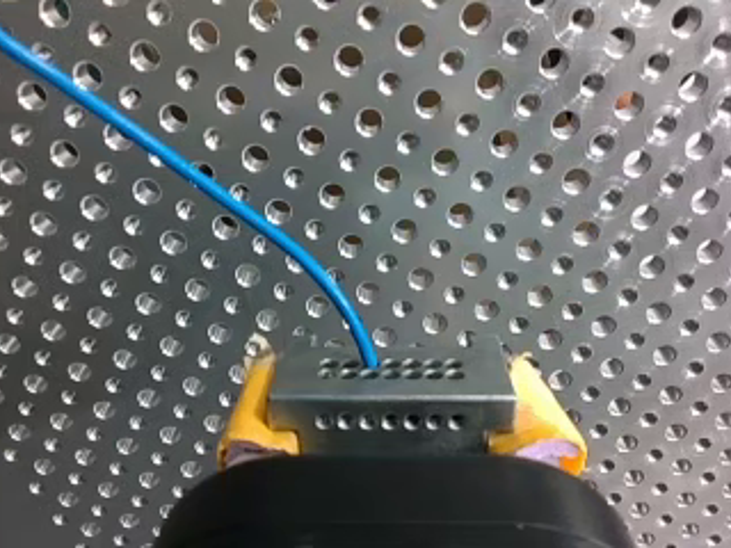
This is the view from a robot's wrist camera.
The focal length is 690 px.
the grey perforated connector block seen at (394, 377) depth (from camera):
4.6 in
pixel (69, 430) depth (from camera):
11.3 in
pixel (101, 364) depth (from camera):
10.7 in
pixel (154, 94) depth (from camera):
8.8 in
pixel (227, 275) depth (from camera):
9.9 in
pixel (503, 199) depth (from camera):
9.3 in
